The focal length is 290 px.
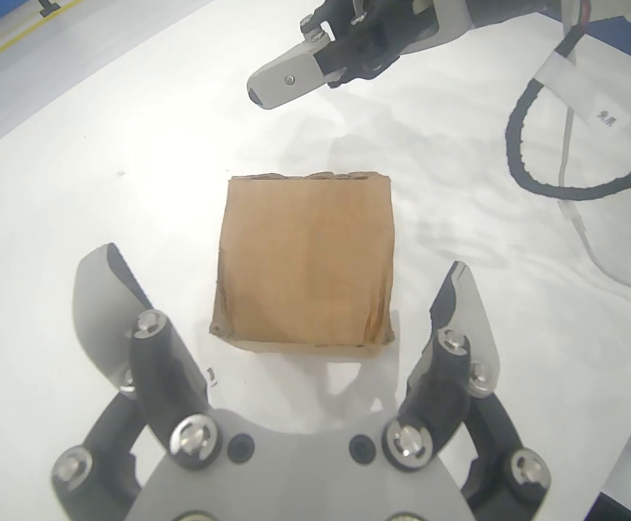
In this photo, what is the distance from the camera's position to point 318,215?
12.8 centimetres

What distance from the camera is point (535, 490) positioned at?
0.210ft

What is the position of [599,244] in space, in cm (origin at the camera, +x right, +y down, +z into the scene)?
(20.8, -1.1, 20.4)

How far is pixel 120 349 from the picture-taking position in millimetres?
79

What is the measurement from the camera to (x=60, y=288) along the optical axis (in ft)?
0.72

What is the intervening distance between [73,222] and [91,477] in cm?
26.2

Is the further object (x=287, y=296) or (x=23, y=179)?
(x=23, y=179)

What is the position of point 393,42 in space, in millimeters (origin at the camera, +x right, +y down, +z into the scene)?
(36, -99, 126)

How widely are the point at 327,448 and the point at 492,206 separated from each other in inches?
8.89

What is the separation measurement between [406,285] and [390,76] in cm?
22.3

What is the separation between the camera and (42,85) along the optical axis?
145.1cm

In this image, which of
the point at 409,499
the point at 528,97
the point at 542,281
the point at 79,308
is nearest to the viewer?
the point at 409,499

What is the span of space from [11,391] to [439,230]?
34.1 centimetres

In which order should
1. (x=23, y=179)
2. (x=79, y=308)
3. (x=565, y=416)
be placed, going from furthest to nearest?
(x=23, y=179) > (x=565, y=416) > (x=79, y=308)

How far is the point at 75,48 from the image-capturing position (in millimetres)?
1552

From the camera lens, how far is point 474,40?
30.0cm

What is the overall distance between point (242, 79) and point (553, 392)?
0.38 m

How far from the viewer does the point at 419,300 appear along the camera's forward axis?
0.20m

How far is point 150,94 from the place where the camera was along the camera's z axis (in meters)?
0.31

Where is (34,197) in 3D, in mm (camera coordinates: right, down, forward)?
(-280, -62, 260)

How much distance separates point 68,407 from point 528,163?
396mm

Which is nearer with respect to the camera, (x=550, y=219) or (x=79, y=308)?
(x=79, y=308)

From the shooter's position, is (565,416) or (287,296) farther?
(565,416)
